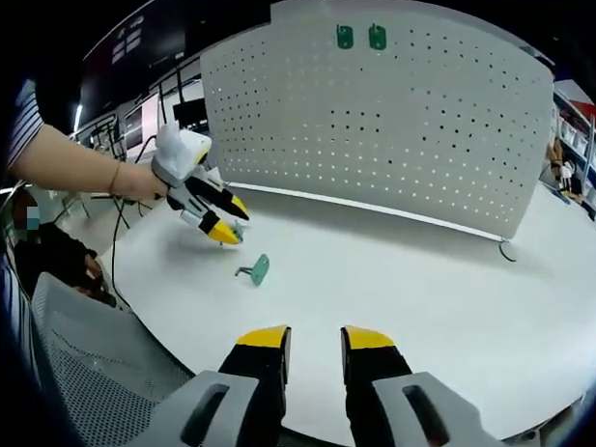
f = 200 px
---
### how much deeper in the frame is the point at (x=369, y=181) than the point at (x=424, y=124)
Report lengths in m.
0.104

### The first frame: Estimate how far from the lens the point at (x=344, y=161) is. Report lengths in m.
0.345

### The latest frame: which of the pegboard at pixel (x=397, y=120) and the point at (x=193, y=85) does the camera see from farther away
point at (x=193, y=85)

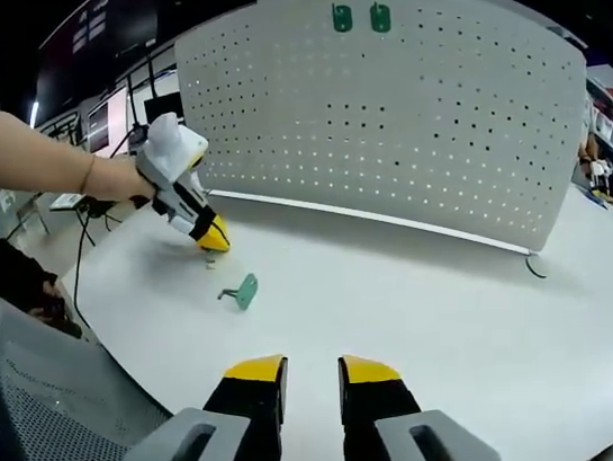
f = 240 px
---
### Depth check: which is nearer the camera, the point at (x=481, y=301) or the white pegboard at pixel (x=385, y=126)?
point at (x=481, y=301)

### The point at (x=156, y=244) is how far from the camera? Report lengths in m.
0.372

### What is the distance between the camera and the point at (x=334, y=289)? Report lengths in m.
0.266

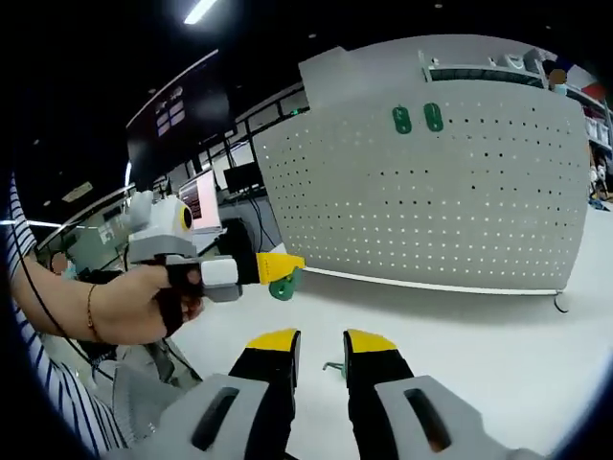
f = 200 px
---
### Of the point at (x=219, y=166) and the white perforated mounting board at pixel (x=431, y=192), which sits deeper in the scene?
point at (x=219, y=166)

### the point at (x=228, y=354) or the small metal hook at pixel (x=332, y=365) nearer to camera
small metal hook at pixel (x=332, y=365)

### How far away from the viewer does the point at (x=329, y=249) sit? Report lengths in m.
0.466

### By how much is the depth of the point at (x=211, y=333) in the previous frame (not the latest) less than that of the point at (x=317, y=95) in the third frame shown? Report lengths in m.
2.226

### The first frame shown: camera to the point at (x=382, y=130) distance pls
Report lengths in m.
0.282

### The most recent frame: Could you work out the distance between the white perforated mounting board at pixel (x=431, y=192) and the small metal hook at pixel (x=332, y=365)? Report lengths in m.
0.311

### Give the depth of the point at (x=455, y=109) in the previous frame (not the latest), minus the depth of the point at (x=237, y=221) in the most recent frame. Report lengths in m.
-2.267

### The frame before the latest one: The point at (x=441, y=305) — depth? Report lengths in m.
0.230

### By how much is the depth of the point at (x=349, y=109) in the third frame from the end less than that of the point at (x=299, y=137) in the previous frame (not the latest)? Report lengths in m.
0.070

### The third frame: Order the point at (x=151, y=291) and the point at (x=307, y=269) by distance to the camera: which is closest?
point at (x=151, y=291)

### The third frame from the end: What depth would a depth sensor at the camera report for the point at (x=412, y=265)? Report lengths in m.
0.251

